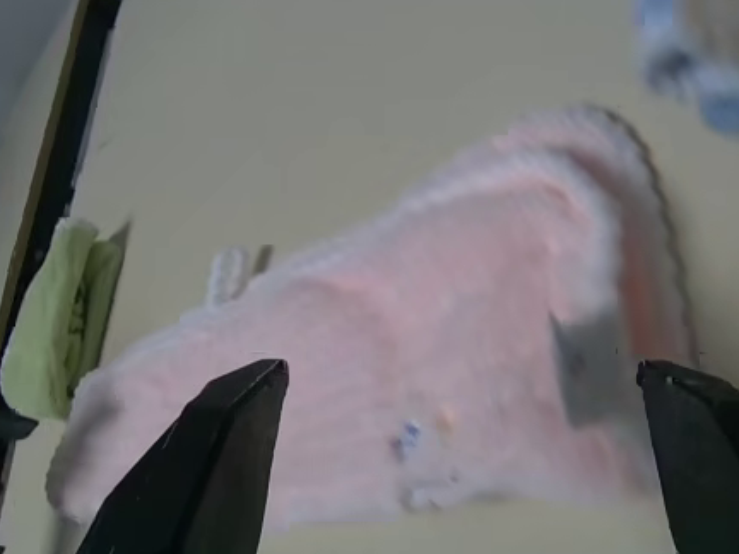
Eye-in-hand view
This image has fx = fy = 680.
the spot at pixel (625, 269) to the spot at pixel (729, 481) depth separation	9 centimetres.
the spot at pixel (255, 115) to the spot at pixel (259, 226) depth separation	6 centimetres.
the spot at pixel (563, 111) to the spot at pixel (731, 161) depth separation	5 centimetres.
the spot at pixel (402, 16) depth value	31 centimetres.
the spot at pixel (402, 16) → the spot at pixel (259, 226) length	13 centimetres.
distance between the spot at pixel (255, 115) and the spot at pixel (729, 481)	39 centimetres.
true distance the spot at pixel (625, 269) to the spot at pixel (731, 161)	3 centimetres.
